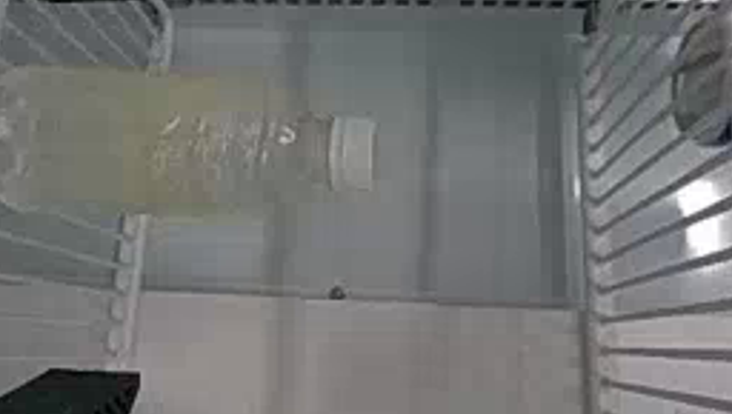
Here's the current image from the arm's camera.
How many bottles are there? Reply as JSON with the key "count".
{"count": 1}
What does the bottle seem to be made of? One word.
Plastic
Report the point-to-point distance between the white-capped bottle at <181, 144> and the point at <373, 412>. (Unit: mm)
208 millimeters.
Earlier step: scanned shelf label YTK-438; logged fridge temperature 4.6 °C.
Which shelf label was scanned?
Shelf label YTK-438
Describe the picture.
A clear container of pale yellowish liquid lies on its side over white wire racks, with a dark object at the lower left corner.
